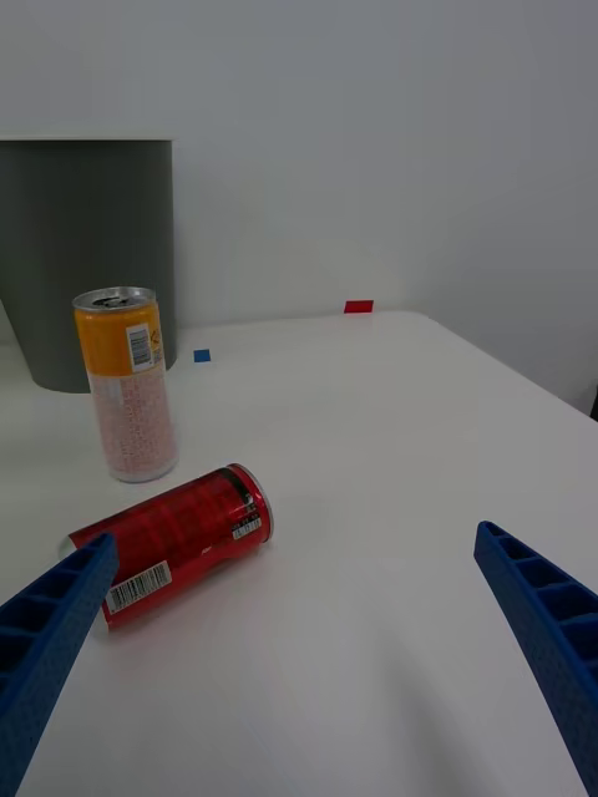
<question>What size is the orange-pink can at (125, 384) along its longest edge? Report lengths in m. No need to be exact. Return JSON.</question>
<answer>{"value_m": 0.14}</answer>
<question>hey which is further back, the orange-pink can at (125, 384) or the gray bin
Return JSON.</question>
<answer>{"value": "gray bin"}</answer>
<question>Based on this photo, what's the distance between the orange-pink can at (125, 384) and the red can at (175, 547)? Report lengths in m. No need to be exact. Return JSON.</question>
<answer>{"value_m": 0.12}</answer>
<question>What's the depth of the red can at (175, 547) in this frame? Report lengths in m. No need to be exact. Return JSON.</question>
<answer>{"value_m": 0.25}</answer>
